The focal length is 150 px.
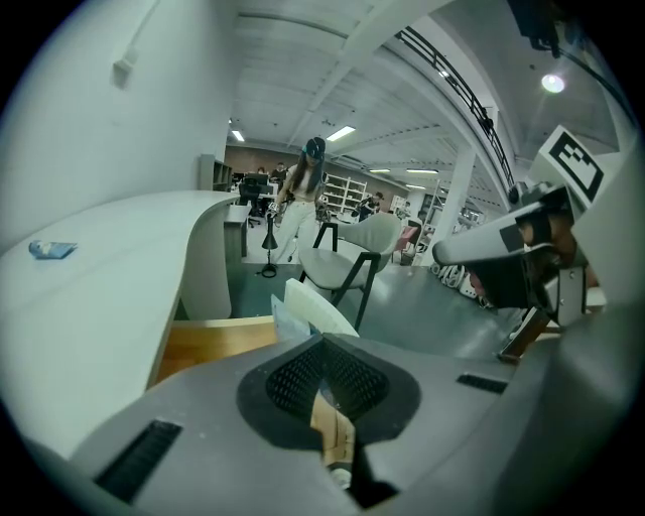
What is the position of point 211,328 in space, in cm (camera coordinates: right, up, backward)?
(-18.0, -11.3, -20.5)

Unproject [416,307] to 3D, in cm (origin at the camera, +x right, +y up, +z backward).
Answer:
(100.8, -51.0, -140.6)

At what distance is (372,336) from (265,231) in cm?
305.3

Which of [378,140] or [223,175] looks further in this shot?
[378,140]

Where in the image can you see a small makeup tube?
[50,249]

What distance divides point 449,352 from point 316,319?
4.705 feet

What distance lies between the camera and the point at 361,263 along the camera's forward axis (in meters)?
0.663

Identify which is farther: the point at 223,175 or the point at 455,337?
the point at 223,175

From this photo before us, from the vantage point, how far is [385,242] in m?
0.838

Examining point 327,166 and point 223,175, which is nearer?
point 223,175

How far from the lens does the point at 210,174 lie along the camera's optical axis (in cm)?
109.8

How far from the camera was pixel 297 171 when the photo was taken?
1336mm

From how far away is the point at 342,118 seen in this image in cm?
260.8

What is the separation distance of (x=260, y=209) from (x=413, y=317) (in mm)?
4435

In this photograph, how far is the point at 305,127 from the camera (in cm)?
324.1

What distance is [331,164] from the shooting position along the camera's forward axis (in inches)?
187.35

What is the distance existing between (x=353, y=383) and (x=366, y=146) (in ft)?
16.509

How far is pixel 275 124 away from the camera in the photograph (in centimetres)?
320.6
